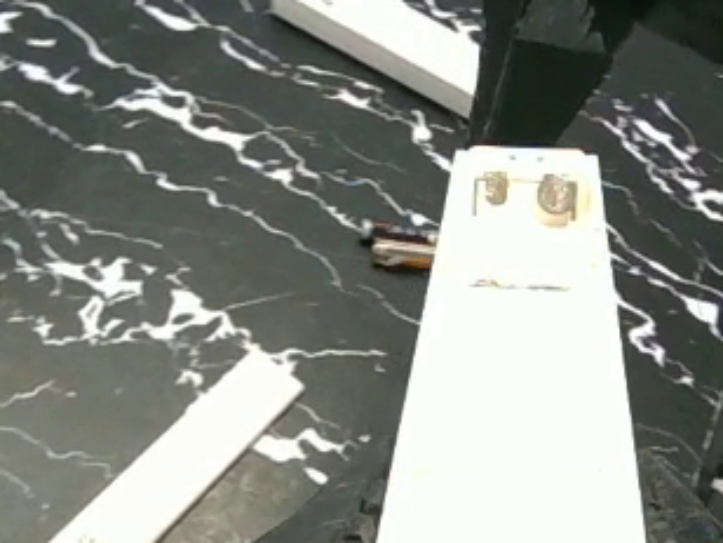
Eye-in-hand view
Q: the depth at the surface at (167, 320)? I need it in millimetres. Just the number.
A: 455
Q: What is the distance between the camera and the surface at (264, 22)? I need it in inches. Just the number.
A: 22.2
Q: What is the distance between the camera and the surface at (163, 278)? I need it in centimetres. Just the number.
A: 46.7
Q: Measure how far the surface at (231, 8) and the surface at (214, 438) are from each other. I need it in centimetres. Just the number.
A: 24.9
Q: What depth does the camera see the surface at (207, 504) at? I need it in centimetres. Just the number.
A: 41.3
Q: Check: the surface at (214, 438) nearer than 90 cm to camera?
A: Yes
